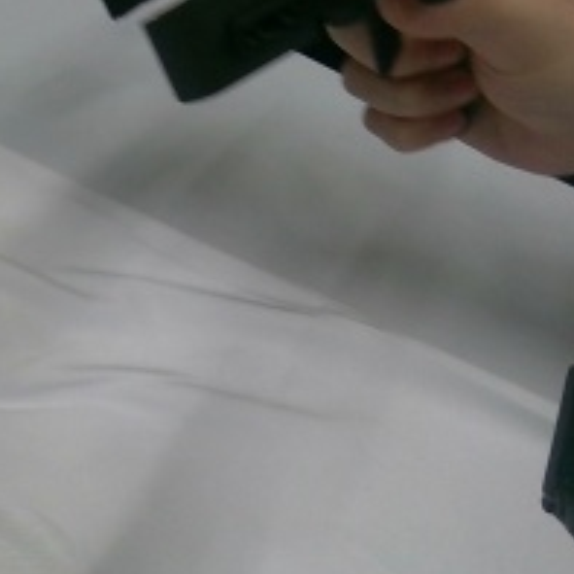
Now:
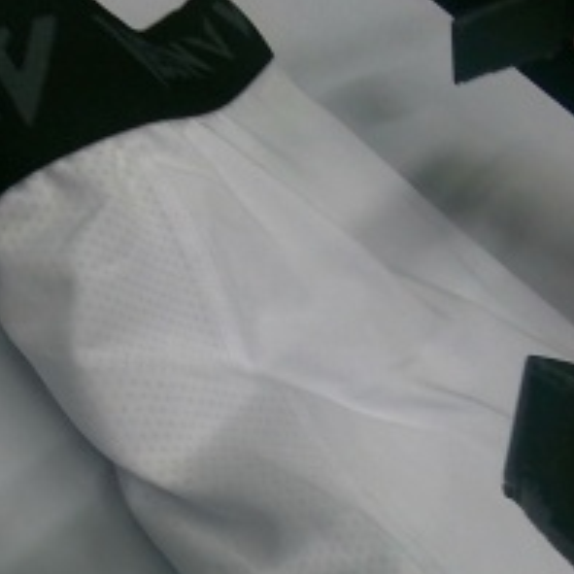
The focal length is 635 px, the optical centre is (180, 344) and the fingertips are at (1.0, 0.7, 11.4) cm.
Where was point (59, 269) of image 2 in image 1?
out of view
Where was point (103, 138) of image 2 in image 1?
out of view
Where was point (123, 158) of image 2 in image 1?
out of view
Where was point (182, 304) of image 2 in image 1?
out of view
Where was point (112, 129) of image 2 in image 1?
out of view
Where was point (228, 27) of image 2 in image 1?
out of view
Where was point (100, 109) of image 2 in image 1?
out of view
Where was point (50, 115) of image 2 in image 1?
out of view
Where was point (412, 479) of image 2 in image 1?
[45, 454]
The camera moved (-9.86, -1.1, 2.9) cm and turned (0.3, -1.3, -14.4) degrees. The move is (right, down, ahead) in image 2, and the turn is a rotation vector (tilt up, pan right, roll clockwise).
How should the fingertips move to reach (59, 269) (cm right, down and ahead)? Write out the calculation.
In image 1: out of view, so can't triangulate
Estimated depth ≈ 13.0 cm
Right of the camera = (x - centre x) × depth / focal length = (59 - 180) × 13.0 / 635 = -2.5 cm
Down from the camera = (y - centre y) × depth / focal length = (269 - 344) × 13.0 / 635 = -1.5 cm
From the fingertips = (right, down, depth) - fingertips = (-2.5, -1.5, 13.0) - (1.0, 0.7, 11.4) = (-3.5, -2.2, 1.6) cm
Is that point where the fingertips would close? no
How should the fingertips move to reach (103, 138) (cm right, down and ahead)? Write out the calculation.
In image 1: out of view, so can't triangulate
Estimated depth ≈ 13.6 cm
Right of the camera = (x - centre x) × depth / focal length = (103 - 180) × 13.6 / 635 = -1.6 cm
Down from the camera = (y - centre y) × depth / focal length = (138 - 344) × 13.6 / 635 = -4.4 cm
From the fingertips = (right, down, depth) - fingertips = (-1.6, -4.4, 13.6) - (1.0, 0.7, 11.4) = (-2.6, -5.1, 2.2) cm
Is that point where the fingertips would close? no
